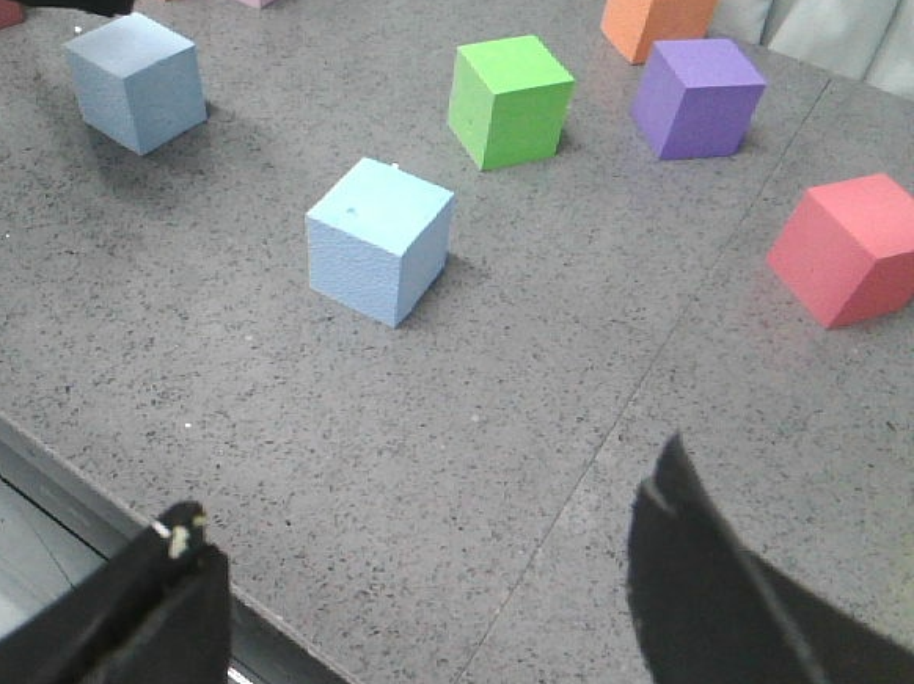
fingers to the block at [377, 231] how far ~30.6 cm
